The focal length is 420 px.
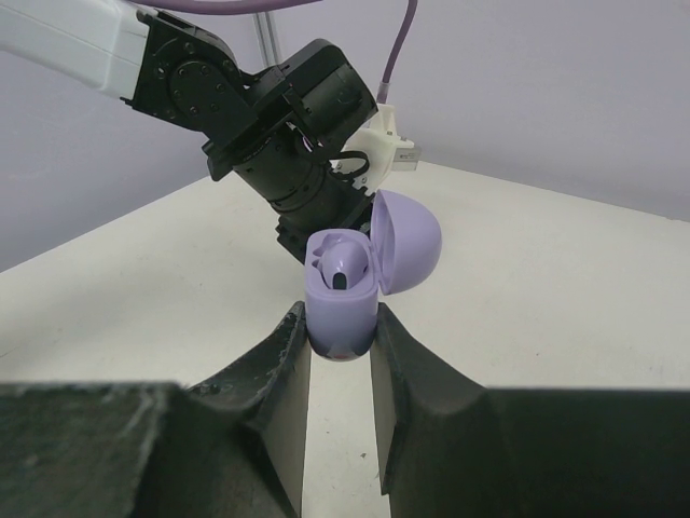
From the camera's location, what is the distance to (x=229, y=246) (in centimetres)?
58.4

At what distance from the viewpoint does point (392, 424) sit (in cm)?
8.3

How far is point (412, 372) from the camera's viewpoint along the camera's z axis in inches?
3.41

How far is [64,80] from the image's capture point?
0.651 meters

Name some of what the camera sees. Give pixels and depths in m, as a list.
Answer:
- lavender charging case (342, 300): 0.106 m

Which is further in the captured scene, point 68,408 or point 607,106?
point 607,106

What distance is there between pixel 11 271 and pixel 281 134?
541mm

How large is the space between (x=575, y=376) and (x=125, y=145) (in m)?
0.776

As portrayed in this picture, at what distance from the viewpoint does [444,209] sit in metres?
0.592

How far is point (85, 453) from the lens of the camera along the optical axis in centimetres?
3.0

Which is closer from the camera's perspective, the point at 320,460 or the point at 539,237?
the point at 320,460

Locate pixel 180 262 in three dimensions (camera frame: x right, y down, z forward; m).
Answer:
(-0.225, 0.001, 0.566)

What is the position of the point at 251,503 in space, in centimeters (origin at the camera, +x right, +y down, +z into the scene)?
(-1.5, 3.8, 6.5)

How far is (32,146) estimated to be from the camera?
2.138ft

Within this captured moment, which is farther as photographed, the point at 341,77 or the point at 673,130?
the point at 673,130

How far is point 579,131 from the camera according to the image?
0.558m

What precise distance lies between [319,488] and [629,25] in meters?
0.571

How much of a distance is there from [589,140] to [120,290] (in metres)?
0.644
